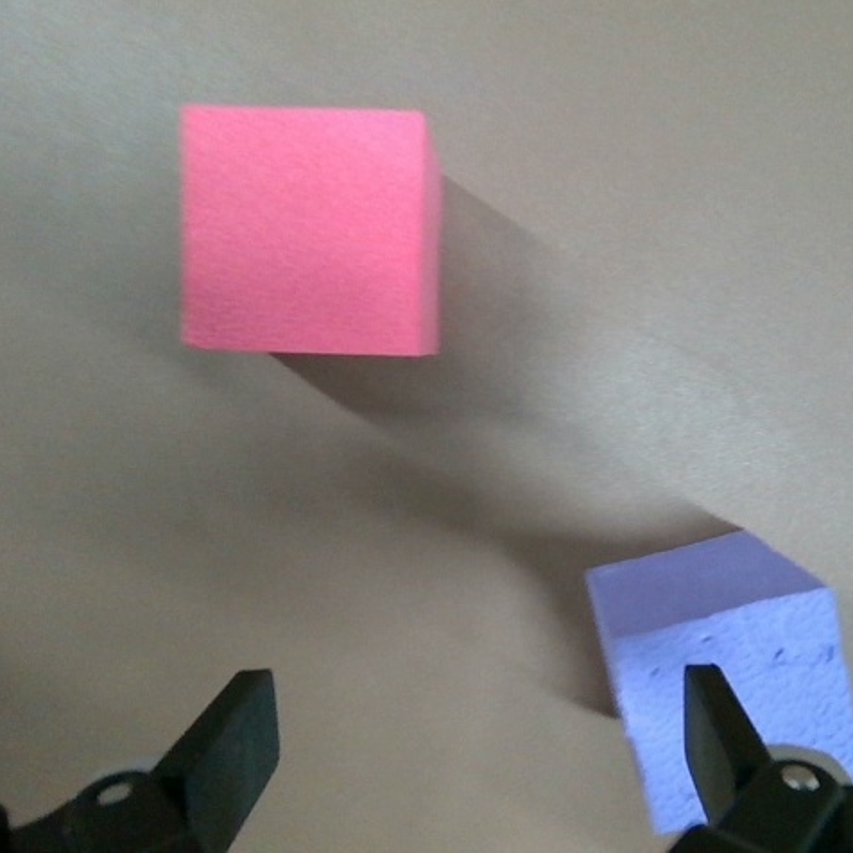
Input: Up or down in my own frame, to aim at the block at [310, 206]?
Output: up
Input: The block at [310, 206]: left or right of the hand?
Output: left
Input: Along the approach direction, how far is the block at [310, 206] past the fingertips?
Output: 0.8 in
